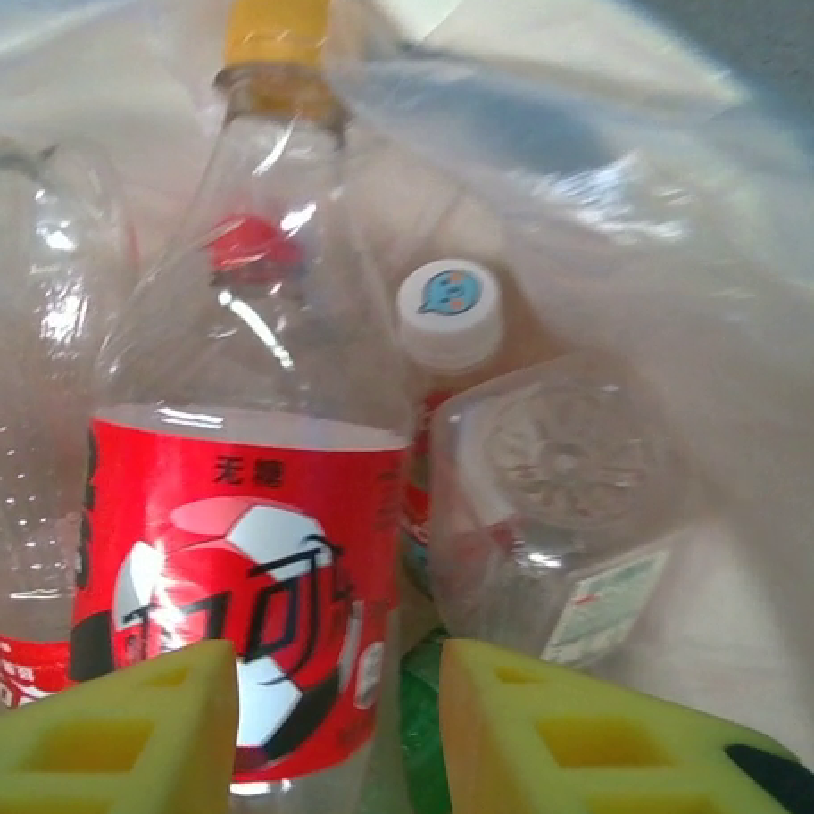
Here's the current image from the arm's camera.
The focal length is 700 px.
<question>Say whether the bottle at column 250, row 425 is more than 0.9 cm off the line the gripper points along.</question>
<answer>yes</answer>
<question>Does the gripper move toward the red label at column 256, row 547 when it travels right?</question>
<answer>no</answer>
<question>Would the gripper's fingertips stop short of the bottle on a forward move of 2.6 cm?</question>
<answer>yes</answer>
